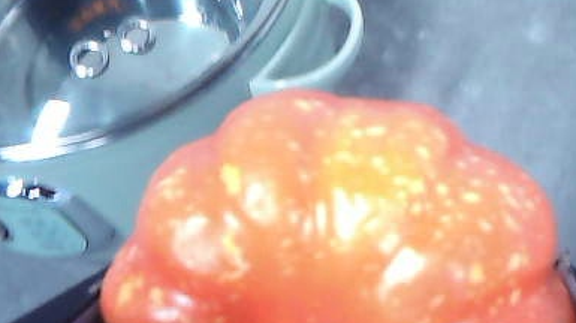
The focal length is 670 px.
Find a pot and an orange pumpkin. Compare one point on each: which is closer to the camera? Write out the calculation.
Pot: at (33, 181), depth: about 29.6 cm
Orange pumpkin: at (346, 302), depth: about 8.9 cm
Comparison: 8.9 < 29.6
Closer to the camera: orange pumpkin
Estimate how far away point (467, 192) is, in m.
0.096
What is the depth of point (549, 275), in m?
0.098
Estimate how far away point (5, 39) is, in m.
0.439
